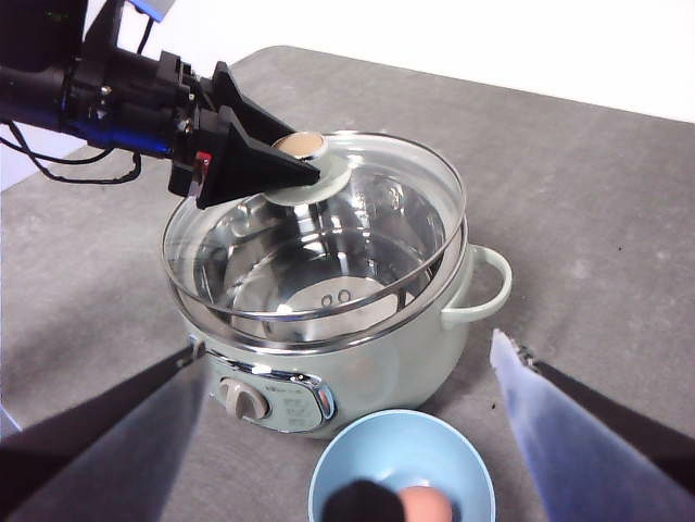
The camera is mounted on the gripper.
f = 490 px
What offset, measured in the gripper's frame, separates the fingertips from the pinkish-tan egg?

Right: 4.9 centimeters, down: 21.3 centimeters and forward: 14.4 centimeters

